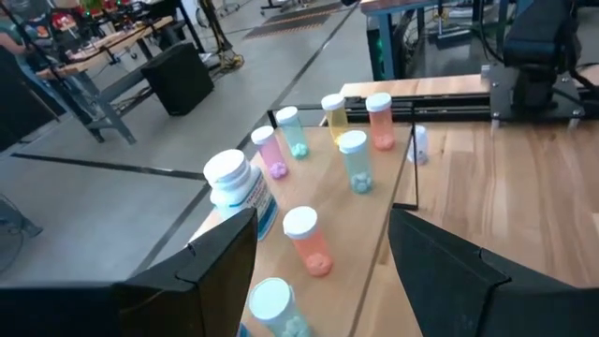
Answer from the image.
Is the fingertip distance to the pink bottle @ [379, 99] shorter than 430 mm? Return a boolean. true
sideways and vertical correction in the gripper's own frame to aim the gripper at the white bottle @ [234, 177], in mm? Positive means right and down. [-68, 38]
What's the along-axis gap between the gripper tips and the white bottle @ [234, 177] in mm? 145
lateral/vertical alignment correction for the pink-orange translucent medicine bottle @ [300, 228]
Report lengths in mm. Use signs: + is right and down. [-11, 57]
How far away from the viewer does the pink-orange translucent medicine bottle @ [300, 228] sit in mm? 216
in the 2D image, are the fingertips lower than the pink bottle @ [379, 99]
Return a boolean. true
